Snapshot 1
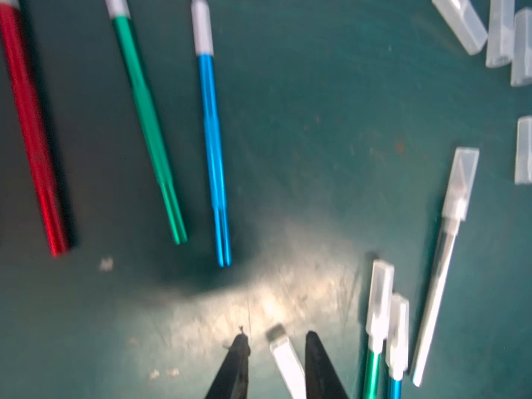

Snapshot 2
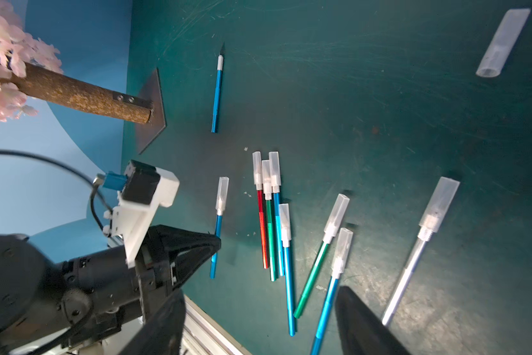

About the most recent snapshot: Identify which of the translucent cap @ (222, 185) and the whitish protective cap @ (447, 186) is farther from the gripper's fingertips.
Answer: translucent cap
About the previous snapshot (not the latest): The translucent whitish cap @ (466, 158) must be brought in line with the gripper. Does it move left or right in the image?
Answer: left
